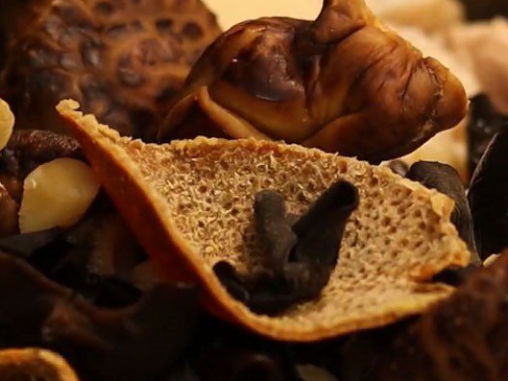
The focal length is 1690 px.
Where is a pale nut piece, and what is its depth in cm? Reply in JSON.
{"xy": [57, 195], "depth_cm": 23.6}
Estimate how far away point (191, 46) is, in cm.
30.0
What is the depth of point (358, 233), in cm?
23.4
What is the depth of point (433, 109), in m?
0.25
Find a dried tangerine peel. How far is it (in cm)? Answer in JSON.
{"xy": [223, 227], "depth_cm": 23.6}
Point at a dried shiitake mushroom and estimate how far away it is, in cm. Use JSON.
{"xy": [319, 83], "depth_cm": 24.9}
